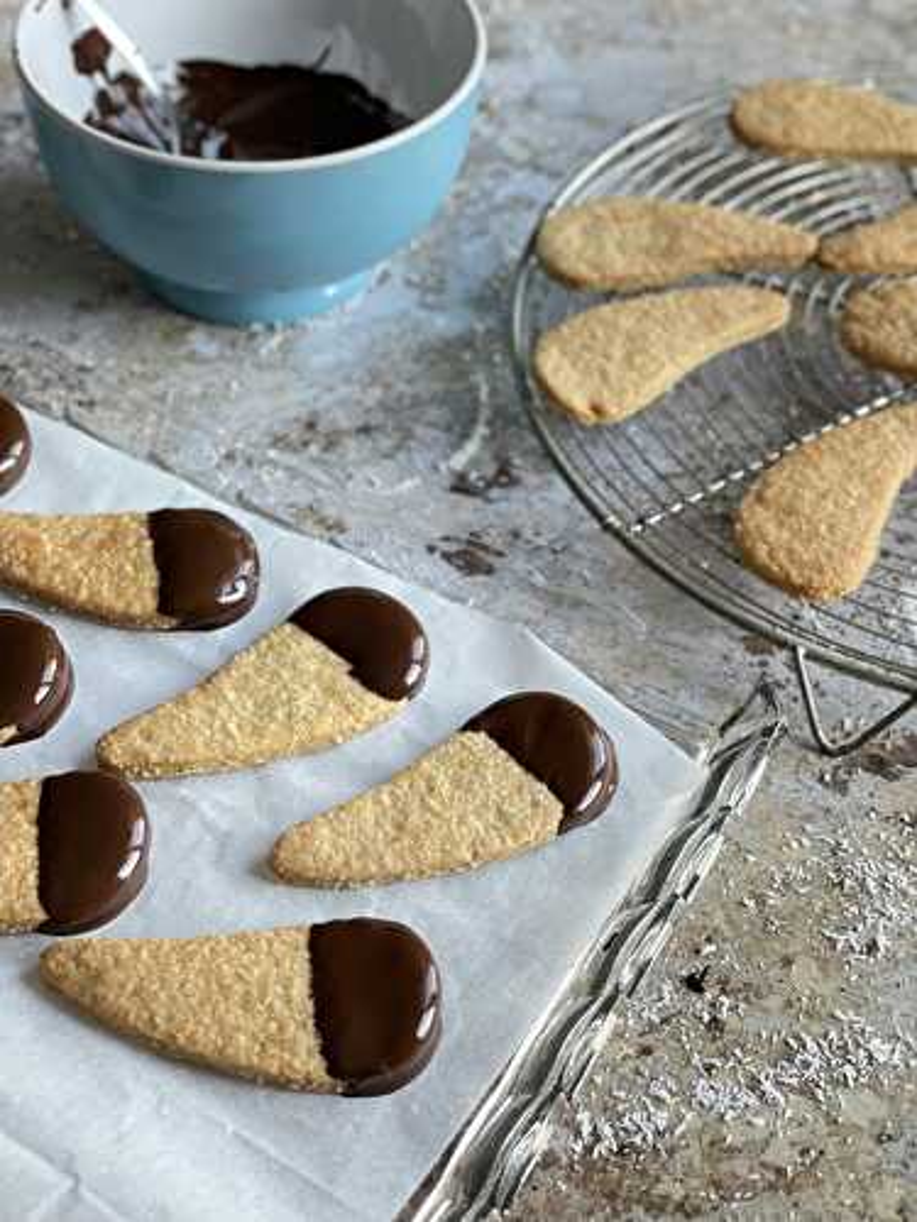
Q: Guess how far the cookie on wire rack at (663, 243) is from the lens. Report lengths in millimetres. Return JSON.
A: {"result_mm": 775}
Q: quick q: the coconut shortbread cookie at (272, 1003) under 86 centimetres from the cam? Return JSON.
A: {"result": true}
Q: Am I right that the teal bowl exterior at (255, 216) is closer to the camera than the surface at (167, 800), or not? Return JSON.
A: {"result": false}
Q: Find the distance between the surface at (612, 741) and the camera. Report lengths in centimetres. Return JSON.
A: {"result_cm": 62.8}
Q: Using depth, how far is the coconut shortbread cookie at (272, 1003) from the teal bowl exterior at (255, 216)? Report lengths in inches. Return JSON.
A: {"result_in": 9.4}
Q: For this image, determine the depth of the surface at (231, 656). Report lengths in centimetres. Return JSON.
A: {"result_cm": 64.5}
